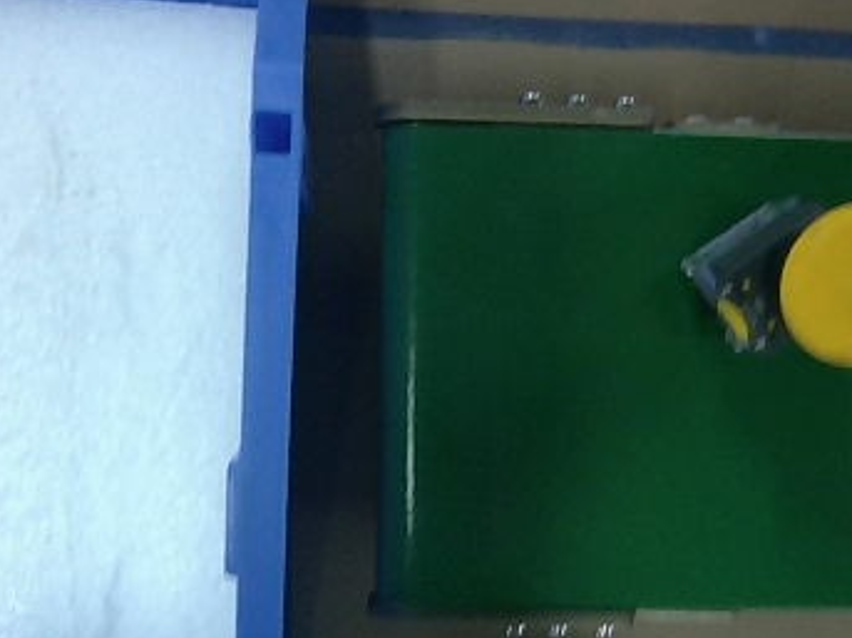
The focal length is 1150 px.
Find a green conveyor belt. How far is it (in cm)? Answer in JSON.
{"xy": [589, 458], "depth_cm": 35.3}
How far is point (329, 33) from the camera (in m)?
0.39
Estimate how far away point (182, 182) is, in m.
0.38
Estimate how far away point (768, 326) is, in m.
0.34
